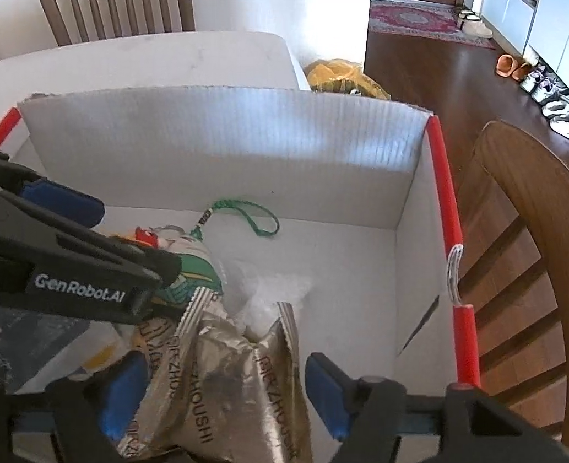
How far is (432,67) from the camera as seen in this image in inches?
75.65

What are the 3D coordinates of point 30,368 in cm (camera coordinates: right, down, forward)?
(-13.2, 7.1, 17.7)

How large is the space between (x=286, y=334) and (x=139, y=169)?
174 millimetres

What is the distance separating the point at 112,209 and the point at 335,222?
172mm

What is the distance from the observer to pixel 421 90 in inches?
69.92

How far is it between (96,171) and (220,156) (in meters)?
0.098

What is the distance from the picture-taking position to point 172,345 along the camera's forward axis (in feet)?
0.639

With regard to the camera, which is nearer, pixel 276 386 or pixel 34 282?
pixel 34 282

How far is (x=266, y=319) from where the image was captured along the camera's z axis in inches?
8.72

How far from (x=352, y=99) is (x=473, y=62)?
7.404ft

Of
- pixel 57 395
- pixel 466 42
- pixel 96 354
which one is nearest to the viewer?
pixel 57 395

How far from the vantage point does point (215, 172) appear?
27.3cm

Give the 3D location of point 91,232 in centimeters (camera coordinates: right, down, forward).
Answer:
(-6.3, 0.0, 12.4)

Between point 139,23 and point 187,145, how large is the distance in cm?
103.4

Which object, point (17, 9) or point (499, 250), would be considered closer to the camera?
point (499, 250)

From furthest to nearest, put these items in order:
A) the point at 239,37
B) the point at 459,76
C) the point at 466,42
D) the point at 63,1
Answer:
the point at 466,42 → the point at 459,76 → the point at 63,1 → the point at 239,37

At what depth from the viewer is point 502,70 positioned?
1.942 metres

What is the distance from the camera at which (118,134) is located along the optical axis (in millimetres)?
252

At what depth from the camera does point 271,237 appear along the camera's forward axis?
289 mm

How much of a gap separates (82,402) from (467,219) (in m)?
0.463

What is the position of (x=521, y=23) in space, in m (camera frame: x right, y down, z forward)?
(1.419, -1.220, 1.883)

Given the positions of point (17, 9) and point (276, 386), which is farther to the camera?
point (17, 9)

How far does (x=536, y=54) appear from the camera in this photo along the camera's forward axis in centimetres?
184.4
